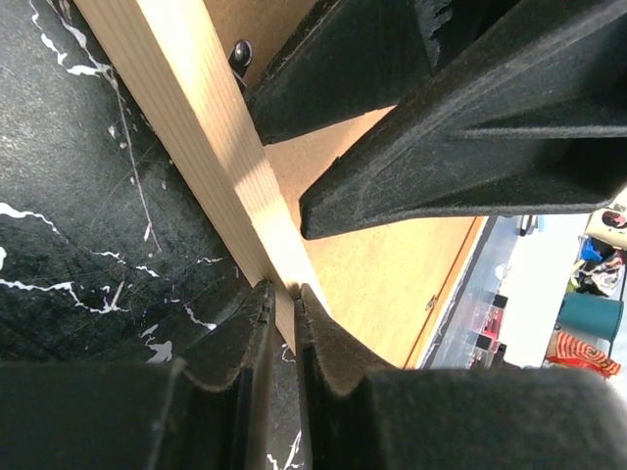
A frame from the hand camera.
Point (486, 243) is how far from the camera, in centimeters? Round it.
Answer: 62 centimeters
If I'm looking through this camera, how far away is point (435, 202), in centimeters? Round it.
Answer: 10 centimeters
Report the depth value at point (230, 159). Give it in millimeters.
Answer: 101 millimeters
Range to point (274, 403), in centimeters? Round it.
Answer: 20 centimeters
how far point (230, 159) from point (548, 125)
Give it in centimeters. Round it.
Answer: 7 centimeters
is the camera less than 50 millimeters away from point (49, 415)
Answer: Yes
